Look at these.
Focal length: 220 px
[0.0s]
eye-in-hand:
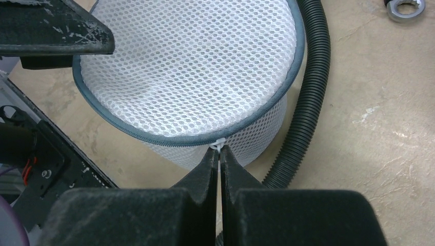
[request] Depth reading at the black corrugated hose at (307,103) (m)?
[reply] Approximately 0.235 metres
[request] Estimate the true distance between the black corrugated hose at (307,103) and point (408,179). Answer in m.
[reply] Approximately 0.113 metres
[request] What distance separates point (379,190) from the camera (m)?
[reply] Approximately 0.204 metres
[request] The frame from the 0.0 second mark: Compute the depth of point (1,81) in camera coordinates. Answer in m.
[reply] Approximately 0.496 metres
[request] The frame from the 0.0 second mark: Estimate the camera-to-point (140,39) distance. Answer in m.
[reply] Approximately 0.170 metres
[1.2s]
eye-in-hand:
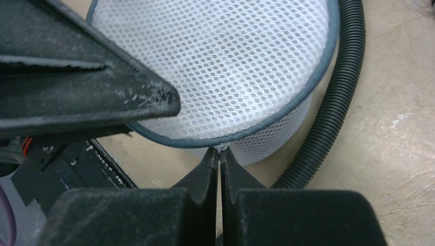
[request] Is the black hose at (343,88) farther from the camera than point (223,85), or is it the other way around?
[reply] The black hose at (343,88)
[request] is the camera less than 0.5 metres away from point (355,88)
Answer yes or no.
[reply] Yes
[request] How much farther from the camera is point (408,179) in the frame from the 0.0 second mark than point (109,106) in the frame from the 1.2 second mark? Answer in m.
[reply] 0.111 metres
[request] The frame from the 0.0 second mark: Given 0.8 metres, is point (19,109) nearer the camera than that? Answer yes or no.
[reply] Yes
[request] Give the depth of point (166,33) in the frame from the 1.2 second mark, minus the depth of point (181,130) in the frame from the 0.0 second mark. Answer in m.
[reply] 0.022 metres
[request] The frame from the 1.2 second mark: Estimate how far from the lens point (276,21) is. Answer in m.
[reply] Approximately 0.141 metres
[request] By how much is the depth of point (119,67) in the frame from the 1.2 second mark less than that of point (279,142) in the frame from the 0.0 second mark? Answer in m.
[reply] 0.157 metres
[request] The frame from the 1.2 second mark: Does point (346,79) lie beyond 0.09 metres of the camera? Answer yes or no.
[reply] Yes
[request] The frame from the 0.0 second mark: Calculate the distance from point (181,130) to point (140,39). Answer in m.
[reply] Approximately 0.086 metres
